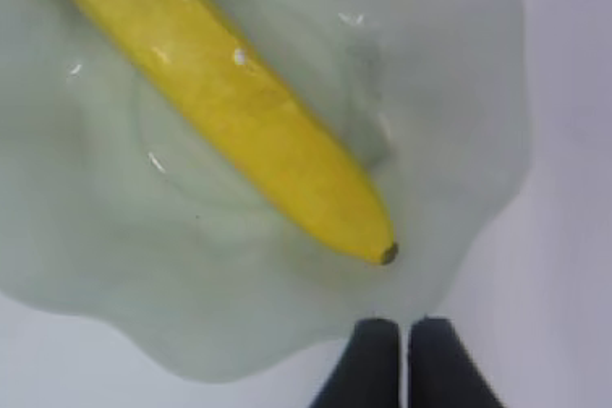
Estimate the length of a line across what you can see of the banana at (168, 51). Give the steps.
Real size: about 3.6 cm
Edges: (144, 76), (215, 7)
Size in the image = sqrt((215 - 144)^2 + (76 - 7)^2) = 99 px
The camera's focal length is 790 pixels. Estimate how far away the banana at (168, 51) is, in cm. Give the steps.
Depth = focal length * real size / size in the image = 790 * 3.6 / 99 = 28.7 cm
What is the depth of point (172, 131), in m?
0.322
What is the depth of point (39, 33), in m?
0.297
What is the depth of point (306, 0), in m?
0.340
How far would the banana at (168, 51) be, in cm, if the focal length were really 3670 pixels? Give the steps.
Depth = focal length * real size / size in the image = 3670 * 3.6 / 99 = 133.5 cm
